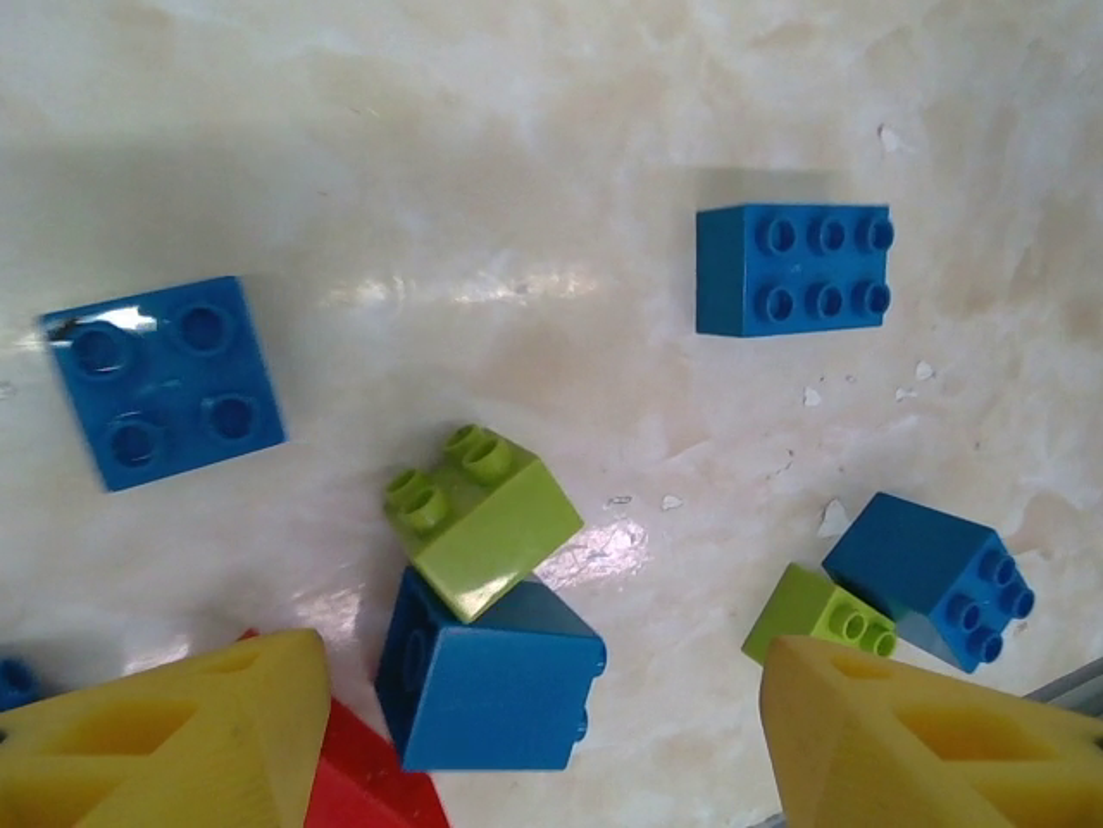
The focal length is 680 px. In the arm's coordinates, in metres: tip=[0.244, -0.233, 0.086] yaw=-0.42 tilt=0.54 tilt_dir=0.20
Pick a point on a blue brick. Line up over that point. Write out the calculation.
Blue brick: at (488, 694)
Where the gripper would land: (451, 567)
Gap right in the image ≈ 0.007 m
Gap up in the image ≈ -0.029 m
Image right, in the arm's axes = (cos(yaw), sin(yaw)) = (cos(-0.42), sin(-0.42)) = (0.913, -0.408)
Image up, in the arm's axes = (-sin(yaw), cos(yaw)) = (0.408, 0.913)
Move = gap right × image right + gap up × image up = 0.007 × (0.913, -0.408) + (-0.029) × (0.408, 0.913) = (-0.005, -0.029) m
New position = tip + move = (0.244, -0.233) + (-0.005, -0.029) = (0.239, -0.262) m
Distance to move = √((-0.005)² + (-0.029)²) = 0.029 m
Lined up before the move (within 0.02 m)? 0.029 ≥ 0.02, so no
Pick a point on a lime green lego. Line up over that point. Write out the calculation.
Lime green lego: at (476, 518)
Where the gripper would land: (451, 567)
Gap right in the image ≈ 0.006 m
Gap up in the image ≈ 0.009 m
Image right, in the arm's axes = (cos(yaw), sin(yaw)) = (cos(-0.42), sin(-0.42)) = (0.913, -0.408)
Image up, in the arm's axes = (-sin(yaw), cos(yaw)) = (0.408, 0.913)
Move = gap right × image right + gap up × image up = 0.006 × (0.913, -0.408) + 0.009 × (0.408, 0.913) = (0.009, 0.006) m
New position = tip + move = (0.244, -0.233) + (0.009, 0.006) = (0.253, -0.227) m
Distance to move = √(0.009² + 0.006²) = 0.011 m
Lined up before the move (within 0.02 m)? 0.011 < 0.02, so yes
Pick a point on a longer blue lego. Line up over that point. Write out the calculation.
Longer blue lego: at (940, 573)
Where the gripper would land: (451, 567)
Gap right in the image ≈ 0.139 m
Gap up in the image ≈ -0.022 m
Image right, in the arm's axes = (cos(yaw), sin(yaw)) = (cos(-0.42), sin(-0.42)) = (0.913, -0.408)
Image up, in the arm's axes = (-sin(yaw), cos(yaw)) = (0.408, 0.913)
Move = gap right × image right + gap up × image up = 0.139 × (0.913, -0.408) + (-0.022) × (0.408, 0.913) = (0.118, -0.077) m
New position = tip + move = (0.244, -0.233) + (0.118, -0.077) = (0.362, -0.310) m
Distance to move = √(0.118² + (-0.077)²) = 0.141 m
Lined up before the move (within 0.02 m)? 0.141 ≥ 0.02, so no
